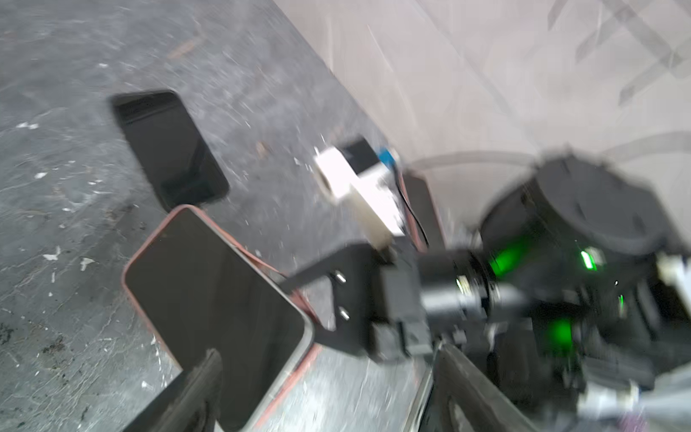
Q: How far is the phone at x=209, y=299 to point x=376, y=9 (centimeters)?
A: 57.3 cm.
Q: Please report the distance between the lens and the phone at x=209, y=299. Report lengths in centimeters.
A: 17.3 cm.
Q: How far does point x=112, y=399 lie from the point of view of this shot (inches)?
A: 8.7 in.
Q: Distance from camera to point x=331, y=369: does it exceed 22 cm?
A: Yes.
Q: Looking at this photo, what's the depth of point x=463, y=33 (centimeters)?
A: 49.0 cm.
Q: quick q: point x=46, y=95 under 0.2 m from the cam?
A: No.
